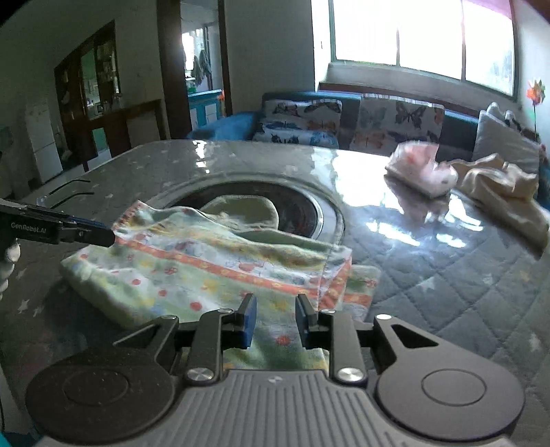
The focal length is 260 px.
Q: distance between the spot at pixel <204, 28> and the spot at pixel <400, 210>?
A) 9.90m
B) 21.65m
C) 47.35m
D) 4.53m
D)
Is the spot at pixel <372, 333> more in the foreground than the spot at pixel <113, 138>?
A) No
B) Yes
B)
Tell me how far it is between the spot at pixel <398, 89> and the spot at pixel <113, 138>.
A) 3.21m
B) 1.93m
C) 0.70m
D) 1.16m
A)
Along the viewing direction, how far away is the spot at pixel <164, 89>?
A) 0.53m
B) 2.18m
C) 1.07m
B)
What is the distance between the camera and the spot at pixel <91, 86>?
A) 2.71m
B) 5.28m
A)
So how far away from us is the spot at pixel <204, 28> in this picture?
A) 1.41m
B) 3.02m
B)
What's farther from the viewpoint: the spot at pixel <398, 89> or the spot at pixel <400, 210>?
A) the spot at pixel <400, 210>
B) the spot at pixel <398, 89>
B)
Between the spot at pixel <164, 89> and the spot at pixel <372, 333>, what's the distance?
A) 0.86m
B) 0.47m
C) 1.58m
D) 2.91m
D)
